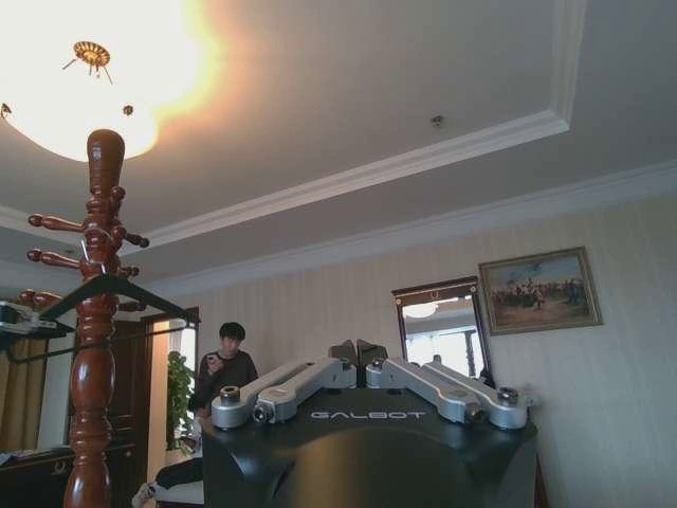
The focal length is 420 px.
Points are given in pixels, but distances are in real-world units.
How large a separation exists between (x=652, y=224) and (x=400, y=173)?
1.94 meters

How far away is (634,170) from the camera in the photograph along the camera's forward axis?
315.0 centimetres

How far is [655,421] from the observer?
2805mm

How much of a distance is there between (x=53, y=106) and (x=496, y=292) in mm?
3188

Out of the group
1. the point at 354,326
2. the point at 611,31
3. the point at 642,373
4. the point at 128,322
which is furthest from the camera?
the point at 128,322

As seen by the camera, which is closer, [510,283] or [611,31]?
[611,31]

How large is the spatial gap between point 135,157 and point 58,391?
313.6 centimetres

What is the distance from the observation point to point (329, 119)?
247.1cm

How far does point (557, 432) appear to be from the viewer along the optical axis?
3.03m

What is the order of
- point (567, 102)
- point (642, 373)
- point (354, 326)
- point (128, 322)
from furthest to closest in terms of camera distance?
point (128, 322)
point (354, 326)
point (642, 373)
point (567, 102)

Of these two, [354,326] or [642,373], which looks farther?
[354,326]

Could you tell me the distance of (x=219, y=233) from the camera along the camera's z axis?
3.76 meters

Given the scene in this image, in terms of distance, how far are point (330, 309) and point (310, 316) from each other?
0.23m

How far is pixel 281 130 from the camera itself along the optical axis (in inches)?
100.64

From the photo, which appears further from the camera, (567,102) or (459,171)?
(459,171)

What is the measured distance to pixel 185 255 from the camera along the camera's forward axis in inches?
169.23

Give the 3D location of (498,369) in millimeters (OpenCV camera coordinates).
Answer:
(1323, 899, 3302)

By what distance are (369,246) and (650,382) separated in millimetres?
2412

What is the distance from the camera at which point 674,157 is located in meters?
3.00

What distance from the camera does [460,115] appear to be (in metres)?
2.53

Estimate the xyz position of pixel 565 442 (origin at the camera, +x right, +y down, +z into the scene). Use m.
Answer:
(1.693, 1.353, 2.995)

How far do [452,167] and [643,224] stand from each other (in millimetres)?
1565

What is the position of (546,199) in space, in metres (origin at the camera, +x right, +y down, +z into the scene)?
(1.774, -0.486, 3.433)
